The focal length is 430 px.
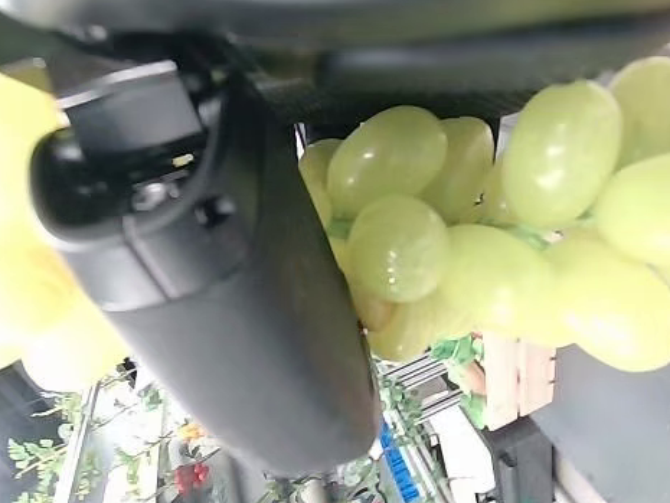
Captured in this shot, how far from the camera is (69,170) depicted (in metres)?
0.055

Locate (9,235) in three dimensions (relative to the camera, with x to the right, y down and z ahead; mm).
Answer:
(-59, -3, 79)

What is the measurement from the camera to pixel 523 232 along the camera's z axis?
87 mm

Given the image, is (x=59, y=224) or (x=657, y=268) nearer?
(x=59, y=224)

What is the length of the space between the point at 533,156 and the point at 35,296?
0.311 feet

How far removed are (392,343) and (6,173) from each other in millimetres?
78

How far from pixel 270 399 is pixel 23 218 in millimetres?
55

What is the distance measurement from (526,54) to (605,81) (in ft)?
0.140

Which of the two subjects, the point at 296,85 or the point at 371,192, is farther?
the point at 371,192

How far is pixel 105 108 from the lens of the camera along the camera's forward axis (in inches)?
1.97

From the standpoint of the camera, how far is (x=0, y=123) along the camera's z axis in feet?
0.250

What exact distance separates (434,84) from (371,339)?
5.2 centimetres

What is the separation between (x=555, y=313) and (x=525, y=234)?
1.7 cm

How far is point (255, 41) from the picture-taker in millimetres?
52

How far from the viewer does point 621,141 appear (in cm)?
8.2

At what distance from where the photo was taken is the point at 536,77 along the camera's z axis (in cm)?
5.9

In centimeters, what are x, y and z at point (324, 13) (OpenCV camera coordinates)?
(-0.1, -2.5, 4.6)

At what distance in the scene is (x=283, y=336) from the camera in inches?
2.48

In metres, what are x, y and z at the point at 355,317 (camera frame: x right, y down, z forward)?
(0.004, 0.013, 0.085)

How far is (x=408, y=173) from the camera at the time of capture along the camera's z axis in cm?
8.8
